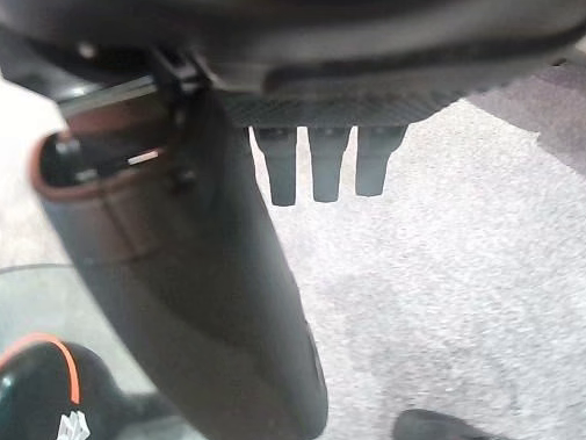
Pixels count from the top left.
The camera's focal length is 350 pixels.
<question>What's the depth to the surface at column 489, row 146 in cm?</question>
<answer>roughly 62.3cm</answer>
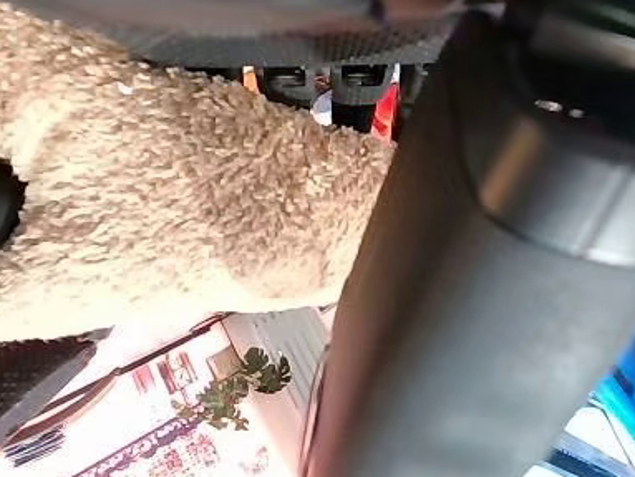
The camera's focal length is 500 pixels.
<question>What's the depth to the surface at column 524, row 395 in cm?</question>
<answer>roughly 6.9cm</answer>
